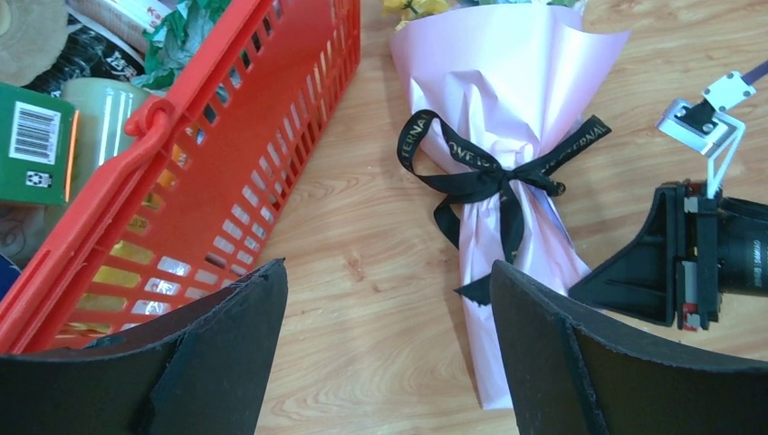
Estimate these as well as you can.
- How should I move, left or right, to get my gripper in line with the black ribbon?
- Right
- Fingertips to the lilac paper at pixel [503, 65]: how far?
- ~0.280 m
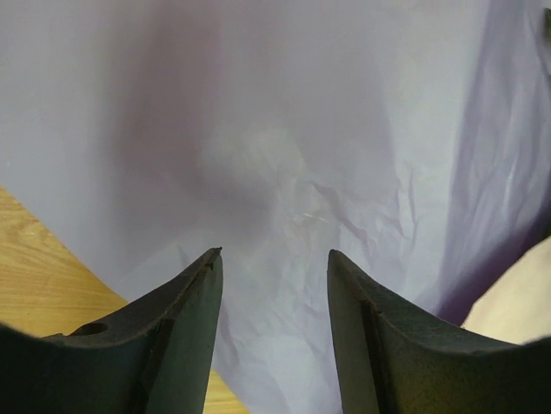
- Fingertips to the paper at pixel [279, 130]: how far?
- ~0.064 m
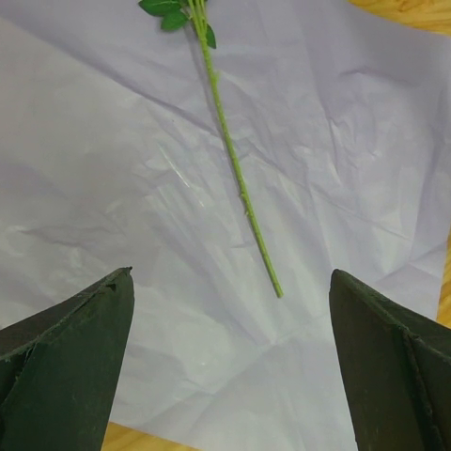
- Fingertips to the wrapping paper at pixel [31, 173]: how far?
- ~0.253 m
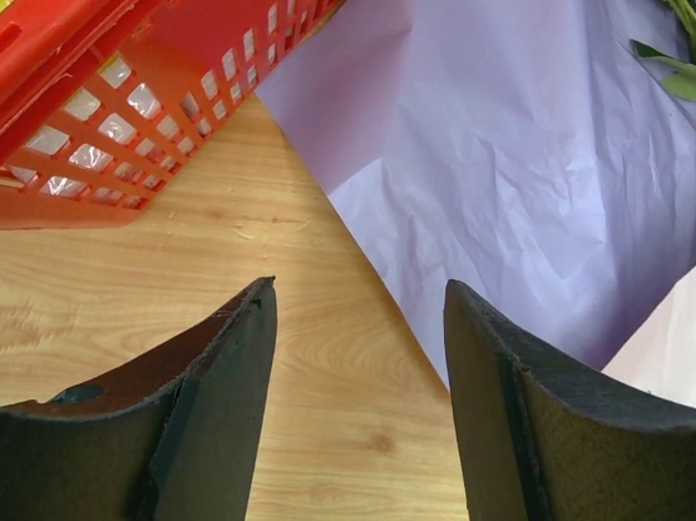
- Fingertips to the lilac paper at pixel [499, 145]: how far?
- ~0.251 m
